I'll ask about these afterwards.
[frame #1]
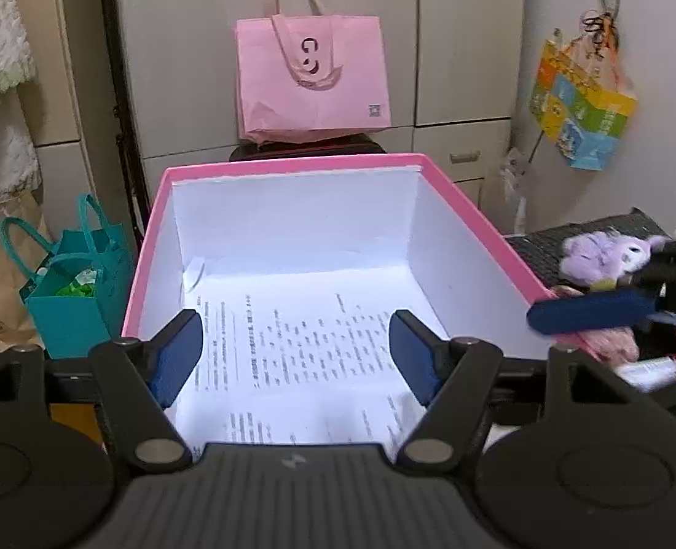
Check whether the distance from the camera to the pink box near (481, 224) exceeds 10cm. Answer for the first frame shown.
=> Yes.
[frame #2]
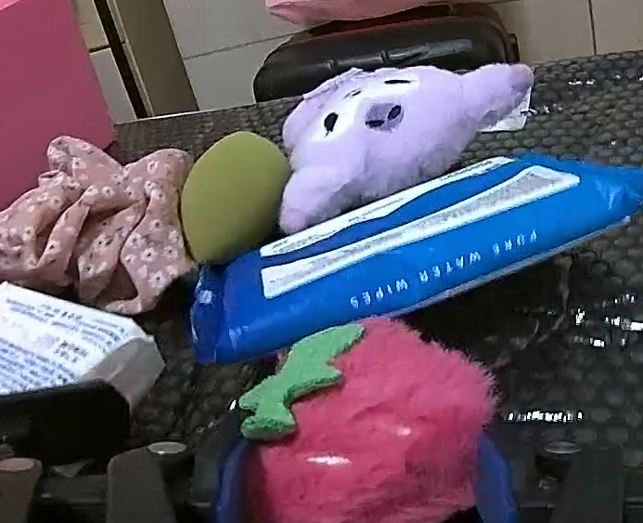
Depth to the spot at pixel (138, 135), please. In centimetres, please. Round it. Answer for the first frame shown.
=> Approx. 94cm.
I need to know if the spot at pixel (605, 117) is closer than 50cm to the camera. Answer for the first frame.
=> No.
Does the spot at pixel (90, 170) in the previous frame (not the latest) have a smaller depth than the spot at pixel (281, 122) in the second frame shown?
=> No.
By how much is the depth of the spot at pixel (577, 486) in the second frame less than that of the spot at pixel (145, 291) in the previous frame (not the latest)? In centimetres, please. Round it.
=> 14cm.
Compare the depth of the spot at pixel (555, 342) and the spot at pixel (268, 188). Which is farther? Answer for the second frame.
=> The spot at pixel (268, 188).
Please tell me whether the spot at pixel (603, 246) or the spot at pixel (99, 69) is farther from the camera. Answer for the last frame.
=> The spot at pixel (99, 69).
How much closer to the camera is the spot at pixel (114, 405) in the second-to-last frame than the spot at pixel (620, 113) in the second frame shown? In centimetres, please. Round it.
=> 20cm.
